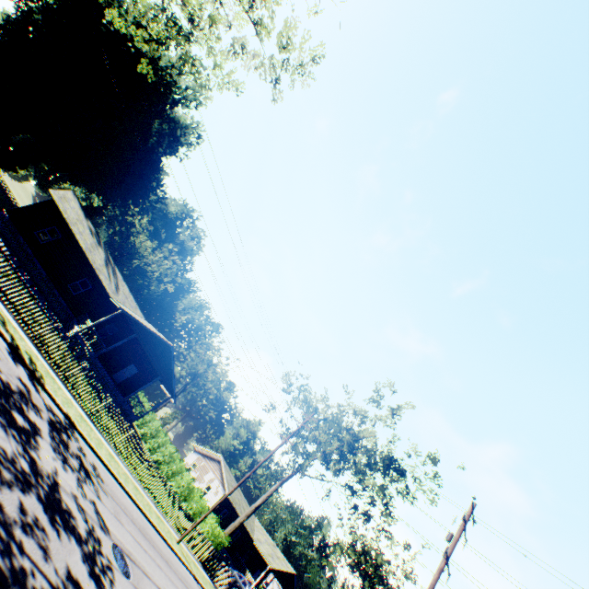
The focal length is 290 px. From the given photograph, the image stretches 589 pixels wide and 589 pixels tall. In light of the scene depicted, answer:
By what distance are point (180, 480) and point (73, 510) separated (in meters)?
23.8

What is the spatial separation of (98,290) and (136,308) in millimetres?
6480

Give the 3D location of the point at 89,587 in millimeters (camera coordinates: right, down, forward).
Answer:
(-4522, 6473, 6504)

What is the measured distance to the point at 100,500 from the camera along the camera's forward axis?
10.3 meters

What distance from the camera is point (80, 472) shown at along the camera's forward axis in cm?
1000

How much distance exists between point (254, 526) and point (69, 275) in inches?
1723

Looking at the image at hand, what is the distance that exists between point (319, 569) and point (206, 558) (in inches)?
2944

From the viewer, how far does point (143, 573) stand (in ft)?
32.8

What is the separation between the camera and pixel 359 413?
2883 cm

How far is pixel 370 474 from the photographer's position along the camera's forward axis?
31.3m

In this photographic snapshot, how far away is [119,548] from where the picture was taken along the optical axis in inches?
367

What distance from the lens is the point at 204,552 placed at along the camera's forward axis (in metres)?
21.9

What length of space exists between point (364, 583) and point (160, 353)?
1940 inches

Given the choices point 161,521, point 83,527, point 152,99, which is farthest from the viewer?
point 152,99

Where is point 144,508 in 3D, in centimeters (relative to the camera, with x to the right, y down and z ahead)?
(-772, 1104, 1520)

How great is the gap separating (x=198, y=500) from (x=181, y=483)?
291 cm

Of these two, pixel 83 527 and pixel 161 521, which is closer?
pixel 83 527

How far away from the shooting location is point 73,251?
26.7 meters

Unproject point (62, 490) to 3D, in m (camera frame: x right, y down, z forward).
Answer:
(-6.29, 5.29, 7.97)

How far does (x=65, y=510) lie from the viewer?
7.51m

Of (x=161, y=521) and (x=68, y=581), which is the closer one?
(x=68, y=581)

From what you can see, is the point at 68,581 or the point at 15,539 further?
the point at 68,581

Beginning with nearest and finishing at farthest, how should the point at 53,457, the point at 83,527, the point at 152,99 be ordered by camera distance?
1. the point at 83,527
2. the point at 53,457
3. the point at 152,99
